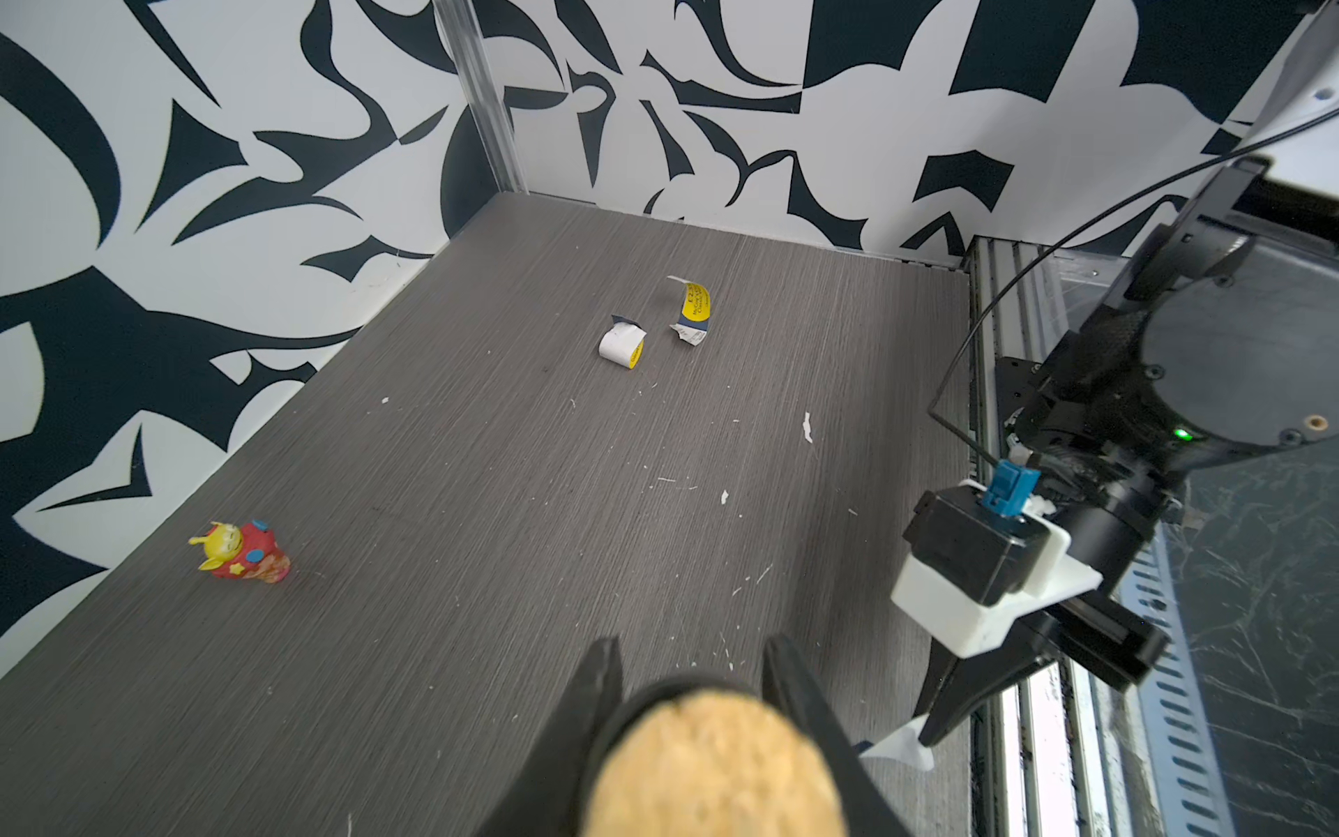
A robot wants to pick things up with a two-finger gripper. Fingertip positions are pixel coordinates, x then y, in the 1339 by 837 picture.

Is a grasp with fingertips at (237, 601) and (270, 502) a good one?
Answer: Yes

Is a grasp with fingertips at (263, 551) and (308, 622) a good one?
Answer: No

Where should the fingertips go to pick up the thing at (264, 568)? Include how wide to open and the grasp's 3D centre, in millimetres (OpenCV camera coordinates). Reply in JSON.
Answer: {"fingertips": [[241, 589], [252, 516]], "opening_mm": 62, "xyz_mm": [-347, 111, 372]}

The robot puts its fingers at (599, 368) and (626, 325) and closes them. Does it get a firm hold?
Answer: Yes

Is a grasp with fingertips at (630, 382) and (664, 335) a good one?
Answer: No

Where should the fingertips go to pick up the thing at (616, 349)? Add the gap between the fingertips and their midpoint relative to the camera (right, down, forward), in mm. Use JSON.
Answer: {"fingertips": [[609, 372], [649, 333]], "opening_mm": 71, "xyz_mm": [-59, -53, 535]}

